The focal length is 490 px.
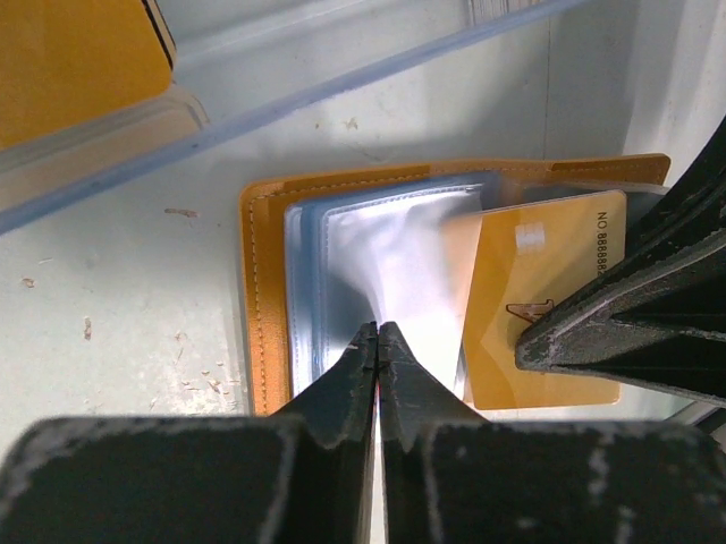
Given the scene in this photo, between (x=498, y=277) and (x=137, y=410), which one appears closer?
(x=137, y=410)

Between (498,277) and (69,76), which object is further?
(498,277)

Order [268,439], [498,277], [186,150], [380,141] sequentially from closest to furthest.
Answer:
[268,439] < [186,150] < [380,141] < [498,277]

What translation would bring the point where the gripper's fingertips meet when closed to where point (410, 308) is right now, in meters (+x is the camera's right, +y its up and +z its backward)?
(0.011, 0.007, -0.009)

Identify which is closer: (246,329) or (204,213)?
(204,213)

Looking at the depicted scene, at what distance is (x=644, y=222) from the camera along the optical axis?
0.492ft

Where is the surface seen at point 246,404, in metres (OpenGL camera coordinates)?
(-0.036, -0.042, -0.155)

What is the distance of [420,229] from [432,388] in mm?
65

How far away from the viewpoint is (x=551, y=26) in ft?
0.478

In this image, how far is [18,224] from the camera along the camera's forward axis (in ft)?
0.346

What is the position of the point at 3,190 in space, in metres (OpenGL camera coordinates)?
(-0.073, 0.017, -0.102)

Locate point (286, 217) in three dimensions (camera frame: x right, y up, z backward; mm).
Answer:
(-20, 14, -130)

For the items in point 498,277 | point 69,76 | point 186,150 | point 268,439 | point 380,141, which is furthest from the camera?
point 498,277

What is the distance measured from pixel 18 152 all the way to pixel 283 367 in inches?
3.40

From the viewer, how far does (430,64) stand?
0.435 ft

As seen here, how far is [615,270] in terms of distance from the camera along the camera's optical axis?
0.145 metres

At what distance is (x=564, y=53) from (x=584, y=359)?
10.0cm

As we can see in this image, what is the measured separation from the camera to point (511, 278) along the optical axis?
0.158m

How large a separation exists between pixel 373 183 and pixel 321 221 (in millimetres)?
19

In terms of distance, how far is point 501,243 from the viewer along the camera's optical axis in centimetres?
15.4

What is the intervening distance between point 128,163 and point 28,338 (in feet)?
0.158

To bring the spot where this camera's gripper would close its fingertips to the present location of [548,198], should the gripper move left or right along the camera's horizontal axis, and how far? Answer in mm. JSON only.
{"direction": "right", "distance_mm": 58}

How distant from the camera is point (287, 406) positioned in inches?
3.39

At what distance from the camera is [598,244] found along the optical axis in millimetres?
148

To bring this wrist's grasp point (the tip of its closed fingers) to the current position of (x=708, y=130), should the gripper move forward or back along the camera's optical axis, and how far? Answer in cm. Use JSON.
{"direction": "forward", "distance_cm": 5.8}

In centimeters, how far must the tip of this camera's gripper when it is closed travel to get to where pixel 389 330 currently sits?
1.5
